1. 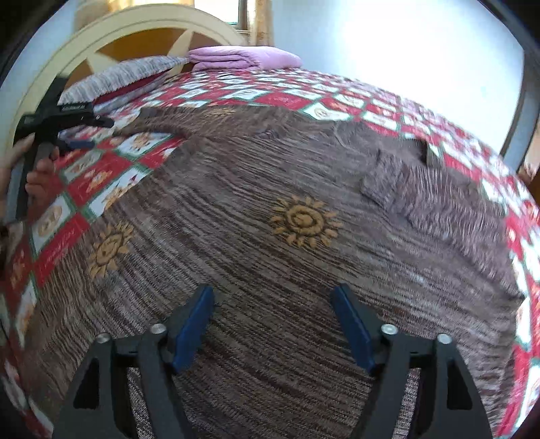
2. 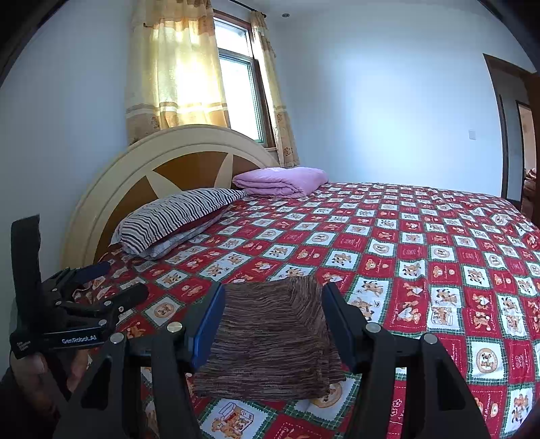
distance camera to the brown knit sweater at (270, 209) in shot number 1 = 0.160 m
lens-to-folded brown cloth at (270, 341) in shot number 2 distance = 0.254 m
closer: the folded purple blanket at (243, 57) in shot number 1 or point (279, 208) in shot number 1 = Point (279, 208) in shot number 1
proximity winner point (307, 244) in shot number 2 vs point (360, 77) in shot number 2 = Point (307, 244) in shot number 2
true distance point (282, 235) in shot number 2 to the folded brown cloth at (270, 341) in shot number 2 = 0.418 m
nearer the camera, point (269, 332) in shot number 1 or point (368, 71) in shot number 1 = Point (269, 332) in shot number 1
